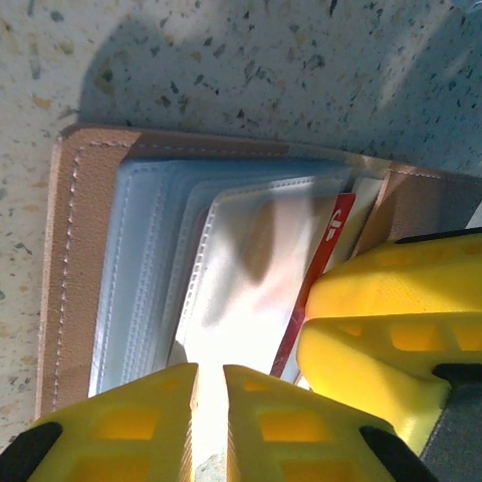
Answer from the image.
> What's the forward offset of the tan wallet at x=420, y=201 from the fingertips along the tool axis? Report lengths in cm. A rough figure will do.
The tan wallet at x=420, y=201 is 7 centimeters ahead.
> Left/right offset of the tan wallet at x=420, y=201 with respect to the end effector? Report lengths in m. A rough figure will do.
0.08 meters to the right to line up with the tan wallet at x=420, y=201.
